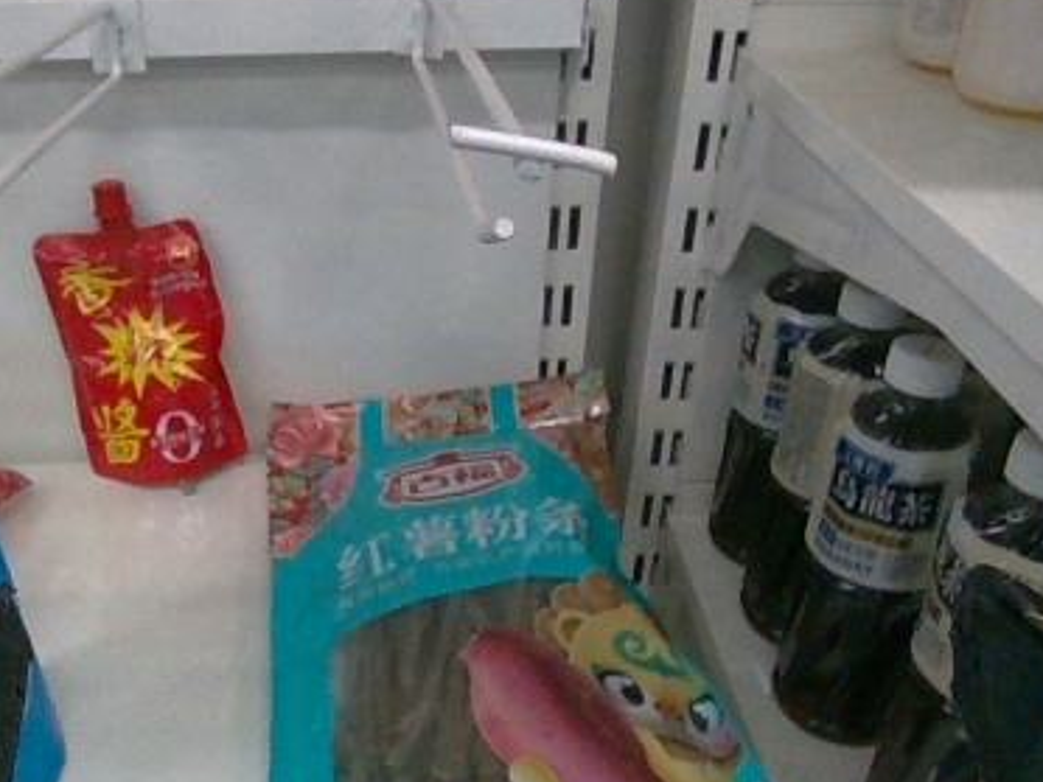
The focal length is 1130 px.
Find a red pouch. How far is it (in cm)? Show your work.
Pixel: (127, 290)
Edges: (99, 182), (182, 480)
Size in pixels = sqrt((182 - 99)**2 + (480 - 182)**2) = 309 px
Actual size ~ 17.8 cm
Distance from the camera = focal length * actual size / size in pixels = 1130 * 17.8 / 309 = 65.1 cm
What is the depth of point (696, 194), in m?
0.637
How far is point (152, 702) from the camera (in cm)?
52.1
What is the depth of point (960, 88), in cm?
50.2
